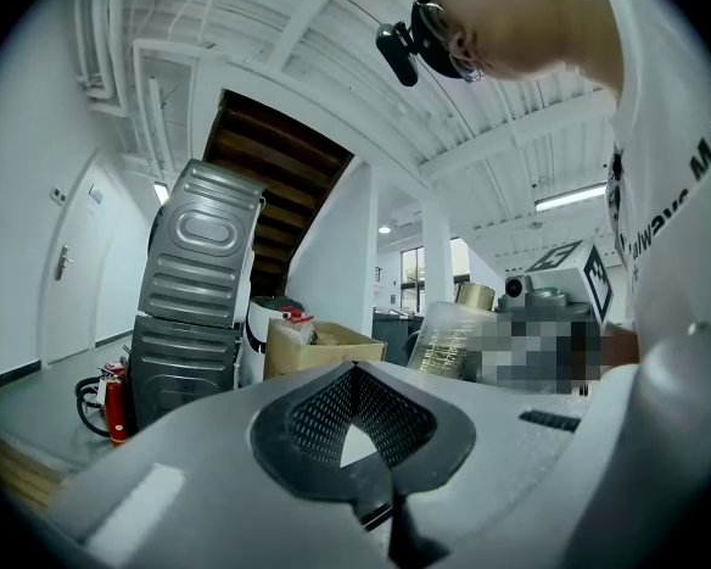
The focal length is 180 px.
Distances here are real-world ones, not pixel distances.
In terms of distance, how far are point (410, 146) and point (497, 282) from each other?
17.419 feet

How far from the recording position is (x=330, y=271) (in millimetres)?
1757

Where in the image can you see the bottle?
(448, 338)

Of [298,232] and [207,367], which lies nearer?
[207,367]

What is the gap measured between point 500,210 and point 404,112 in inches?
91.59

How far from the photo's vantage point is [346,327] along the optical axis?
1409 millimetres

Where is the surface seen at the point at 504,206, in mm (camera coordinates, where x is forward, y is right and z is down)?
(2214, 2308, -1186)

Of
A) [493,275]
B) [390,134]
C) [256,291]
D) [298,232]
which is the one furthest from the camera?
[493,275]

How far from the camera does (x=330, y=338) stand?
141.3 cm

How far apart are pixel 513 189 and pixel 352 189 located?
2242 millimetres

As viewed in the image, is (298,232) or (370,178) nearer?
(370,178)

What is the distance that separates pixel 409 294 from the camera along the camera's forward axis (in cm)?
538.2

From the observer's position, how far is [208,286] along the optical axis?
760 millimetres

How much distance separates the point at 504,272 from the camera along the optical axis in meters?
5.084

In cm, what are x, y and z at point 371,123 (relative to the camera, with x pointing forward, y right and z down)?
(123.6, 13.3, -136.3)

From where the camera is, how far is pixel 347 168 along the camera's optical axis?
1.678 meters

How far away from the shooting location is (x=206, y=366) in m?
0.712

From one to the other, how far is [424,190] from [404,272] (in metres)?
3.843
